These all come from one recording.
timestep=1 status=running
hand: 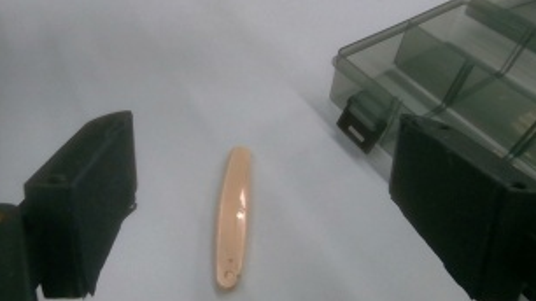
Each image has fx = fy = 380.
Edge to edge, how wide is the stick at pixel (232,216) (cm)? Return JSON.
{"value_cm": 1.7}
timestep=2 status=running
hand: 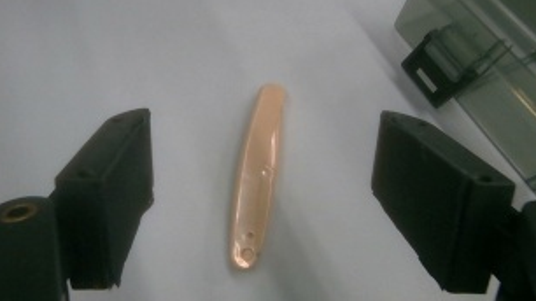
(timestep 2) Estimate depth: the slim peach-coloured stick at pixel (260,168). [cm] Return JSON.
{"value_cm": 16.3}
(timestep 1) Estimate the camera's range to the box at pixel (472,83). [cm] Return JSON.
{"value_cm": 25.1}
